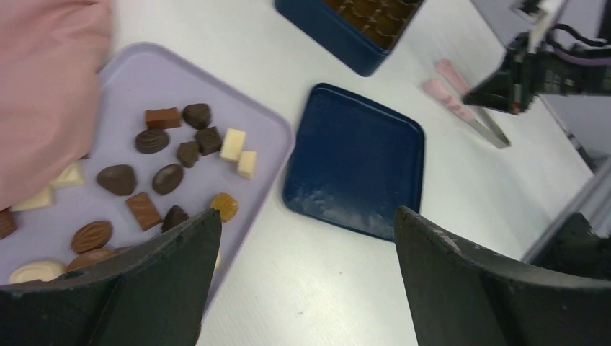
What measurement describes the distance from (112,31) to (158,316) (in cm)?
38.9

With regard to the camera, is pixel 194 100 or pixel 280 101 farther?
pixel 280 101

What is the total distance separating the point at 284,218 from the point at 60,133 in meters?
0.226

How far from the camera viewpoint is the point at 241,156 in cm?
34.3

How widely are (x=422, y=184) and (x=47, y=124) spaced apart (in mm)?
419

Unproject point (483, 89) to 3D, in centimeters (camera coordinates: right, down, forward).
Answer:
(26.6, -13.1, 47.7)

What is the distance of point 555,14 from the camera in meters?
0.367

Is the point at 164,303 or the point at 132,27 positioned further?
the point at 132,27

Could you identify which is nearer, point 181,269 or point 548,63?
point 181,269

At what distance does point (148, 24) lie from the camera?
1.229ft

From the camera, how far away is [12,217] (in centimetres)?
26.6

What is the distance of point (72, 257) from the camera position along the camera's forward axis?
11.07 inches

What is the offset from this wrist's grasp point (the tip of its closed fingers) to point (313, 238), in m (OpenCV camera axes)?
(0.005, 0.057, 0.217)

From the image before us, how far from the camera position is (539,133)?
56.6 centimetres

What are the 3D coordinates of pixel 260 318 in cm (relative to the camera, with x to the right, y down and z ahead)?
(-5.2, 15.0, 32.3)

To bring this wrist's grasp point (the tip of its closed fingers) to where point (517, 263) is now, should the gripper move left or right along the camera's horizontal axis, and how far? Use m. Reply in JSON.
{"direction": "right", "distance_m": 0.058}

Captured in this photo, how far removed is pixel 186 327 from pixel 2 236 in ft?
0.880

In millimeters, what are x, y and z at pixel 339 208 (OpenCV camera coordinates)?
(36, 43, 387)

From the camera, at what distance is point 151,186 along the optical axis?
0.321 m

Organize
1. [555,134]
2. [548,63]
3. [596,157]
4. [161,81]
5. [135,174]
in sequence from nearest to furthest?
1. [135,174]
2. [161,81]
3. [548,63]
4. [555,134]
5. [596,157]

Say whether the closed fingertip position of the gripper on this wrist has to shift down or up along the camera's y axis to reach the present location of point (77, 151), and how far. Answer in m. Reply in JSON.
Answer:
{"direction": "up", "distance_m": 0.040}

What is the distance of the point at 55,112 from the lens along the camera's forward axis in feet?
0.856

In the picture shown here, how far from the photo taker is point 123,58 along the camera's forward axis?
0.346 meters

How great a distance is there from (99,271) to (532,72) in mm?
504

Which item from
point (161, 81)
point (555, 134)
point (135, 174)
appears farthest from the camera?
point (555, 134)

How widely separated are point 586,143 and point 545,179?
21.8cm

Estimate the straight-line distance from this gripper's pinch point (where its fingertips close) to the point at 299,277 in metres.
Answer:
0.221
